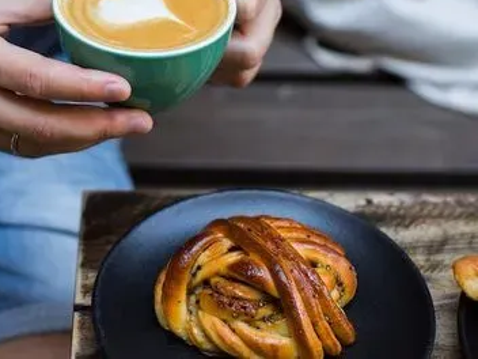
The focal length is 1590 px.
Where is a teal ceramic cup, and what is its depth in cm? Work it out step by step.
Position in the image: (147, 65)
Endpoints: (54, 19), (217, 64)
Size in pixels = √((217 − 54)² + (64 − 19)²) = 169 px
Actual size ≈ 8.9 cm
Distance = focal length × actual size / size in pixels = 1590 × 8.9 / 169 = 83.7 cm
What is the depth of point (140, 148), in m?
1.363
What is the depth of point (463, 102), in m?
1.415
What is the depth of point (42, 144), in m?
0.897
